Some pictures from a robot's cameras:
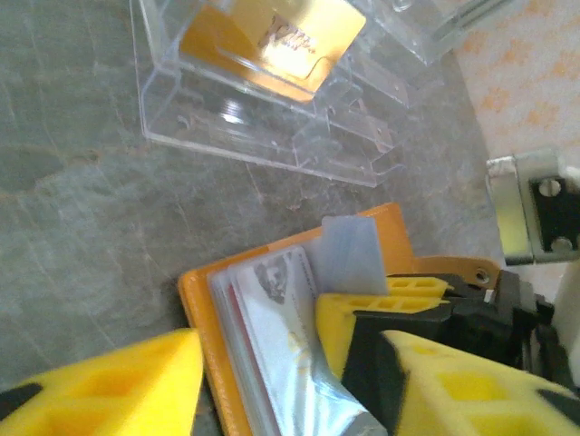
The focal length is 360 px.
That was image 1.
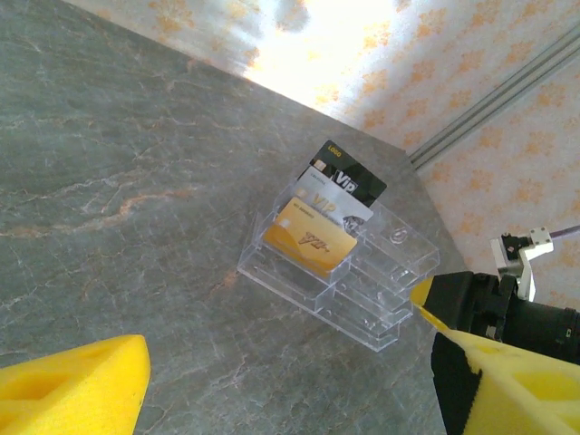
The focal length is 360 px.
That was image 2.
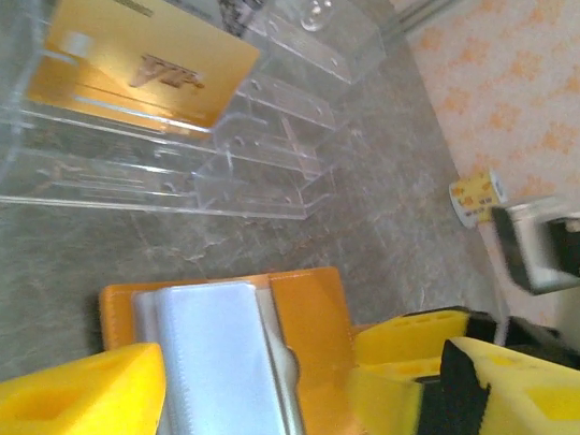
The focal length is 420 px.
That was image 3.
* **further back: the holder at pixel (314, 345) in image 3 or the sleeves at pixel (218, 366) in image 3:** The holder.
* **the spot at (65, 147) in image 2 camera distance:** 306 millimeters.
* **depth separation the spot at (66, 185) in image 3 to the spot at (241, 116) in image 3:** 40 millimeters.
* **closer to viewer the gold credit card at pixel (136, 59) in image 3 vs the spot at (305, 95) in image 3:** The gold credit card at pixel (136, 59) in image 3.
